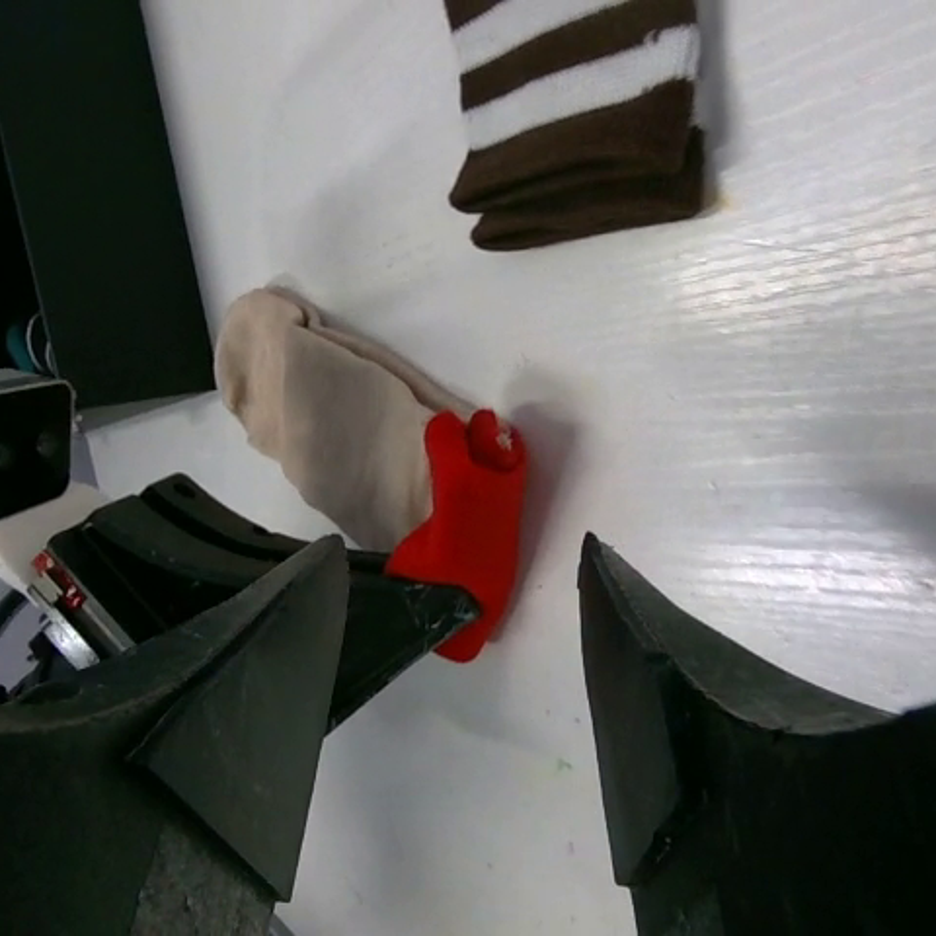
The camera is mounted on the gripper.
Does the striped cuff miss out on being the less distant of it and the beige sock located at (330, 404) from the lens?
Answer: no
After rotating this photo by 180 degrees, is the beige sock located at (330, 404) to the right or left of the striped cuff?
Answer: right
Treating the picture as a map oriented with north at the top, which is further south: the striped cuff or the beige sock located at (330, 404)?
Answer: the beige sock
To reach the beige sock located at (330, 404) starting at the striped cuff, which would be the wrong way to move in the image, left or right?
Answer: right
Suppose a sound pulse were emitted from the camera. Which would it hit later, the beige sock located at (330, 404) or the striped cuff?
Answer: the beige sock
